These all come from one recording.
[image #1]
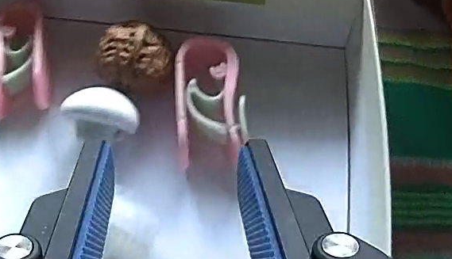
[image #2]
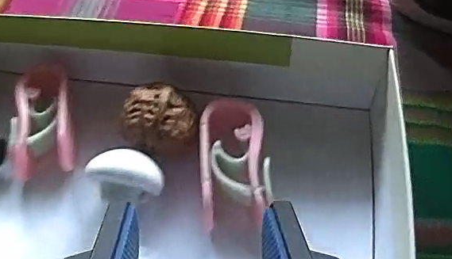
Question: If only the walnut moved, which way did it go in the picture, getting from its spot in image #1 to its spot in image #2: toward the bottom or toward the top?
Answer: Toward the bottom.

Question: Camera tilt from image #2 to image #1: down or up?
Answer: Down.

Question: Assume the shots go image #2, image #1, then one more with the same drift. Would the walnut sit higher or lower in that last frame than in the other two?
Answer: Higher.

